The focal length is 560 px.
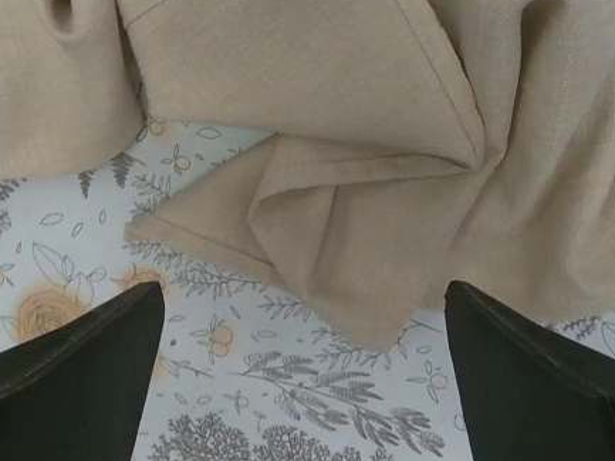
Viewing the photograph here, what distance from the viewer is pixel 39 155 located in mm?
240

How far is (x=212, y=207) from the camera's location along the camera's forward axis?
0.255 metres

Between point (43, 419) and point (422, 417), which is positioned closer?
point (43, 419)

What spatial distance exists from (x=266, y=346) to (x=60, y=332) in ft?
0.569

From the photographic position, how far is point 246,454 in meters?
0.288

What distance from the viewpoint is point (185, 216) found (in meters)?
0.258

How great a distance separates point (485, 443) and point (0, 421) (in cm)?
9.2

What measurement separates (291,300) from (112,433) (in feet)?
0.516

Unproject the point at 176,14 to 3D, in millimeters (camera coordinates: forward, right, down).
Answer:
(197, -47, -77)

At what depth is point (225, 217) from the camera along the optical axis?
255 mm

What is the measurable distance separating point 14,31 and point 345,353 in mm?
197

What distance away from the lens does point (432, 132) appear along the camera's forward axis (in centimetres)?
20.1

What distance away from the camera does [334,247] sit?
243 mm

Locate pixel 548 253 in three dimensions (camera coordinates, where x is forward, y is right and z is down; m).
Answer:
(0.222, 0.096, 0.009)

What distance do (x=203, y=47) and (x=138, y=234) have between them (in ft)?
0.329

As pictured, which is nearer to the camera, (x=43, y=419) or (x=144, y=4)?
(x=43, y=419)

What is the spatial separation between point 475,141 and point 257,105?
3.23 inches

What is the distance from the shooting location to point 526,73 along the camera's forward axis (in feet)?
0.619

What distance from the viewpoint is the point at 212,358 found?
0.277m

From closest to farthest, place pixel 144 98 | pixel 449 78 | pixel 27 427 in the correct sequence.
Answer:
pixel 27 427
pixel 449 78
pixel 144 98

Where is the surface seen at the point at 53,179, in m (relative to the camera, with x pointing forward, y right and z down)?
(0.264, -0.121, -0.024)

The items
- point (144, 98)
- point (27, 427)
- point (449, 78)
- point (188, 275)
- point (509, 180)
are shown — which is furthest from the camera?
point (188, 275)

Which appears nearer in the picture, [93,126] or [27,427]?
[27,427]
